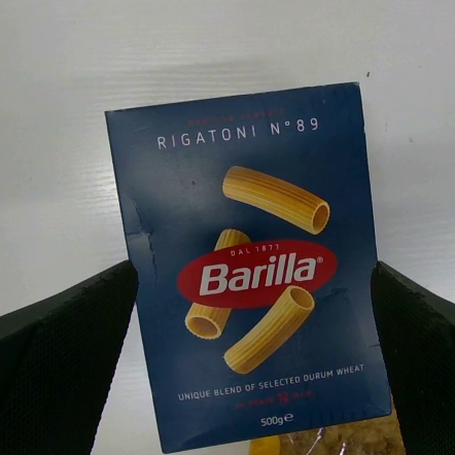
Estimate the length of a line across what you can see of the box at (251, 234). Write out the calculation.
Real size ~ 19.0 cm
Opposite edges: (232, 97), (280, 432)
Apparent size = sqrt((280 - 232)**2 + (432 - 97)**2) = 338 px
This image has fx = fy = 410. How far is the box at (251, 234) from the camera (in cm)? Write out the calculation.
Distance from the camera = focal length * real size / apparent size = 410 * 19.0 / 338 = 23.0 cm
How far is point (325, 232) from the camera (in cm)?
22.3
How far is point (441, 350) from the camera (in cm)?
8.4
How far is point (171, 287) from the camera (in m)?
0.219
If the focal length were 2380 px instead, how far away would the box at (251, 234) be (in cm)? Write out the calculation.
Distance from the camera = focal length * real size / apparent size = 2380 * 19.0 / 338 = 133.8 cm
